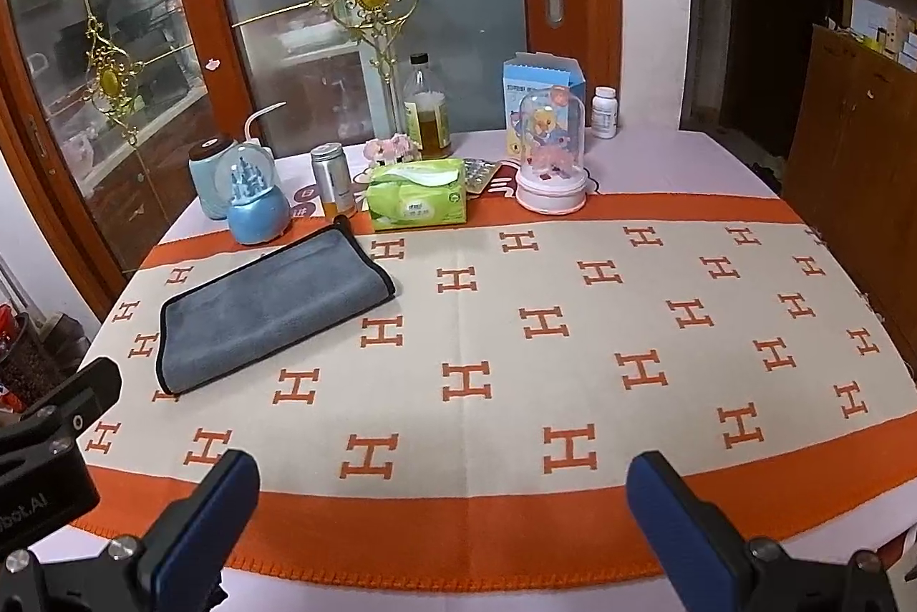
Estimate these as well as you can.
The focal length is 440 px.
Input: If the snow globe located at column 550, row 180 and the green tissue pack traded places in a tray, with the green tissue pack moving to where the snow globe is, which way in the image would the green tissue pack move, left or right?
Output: right
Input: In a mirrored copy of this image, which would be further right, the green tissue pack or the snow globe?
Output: the green tissue pack
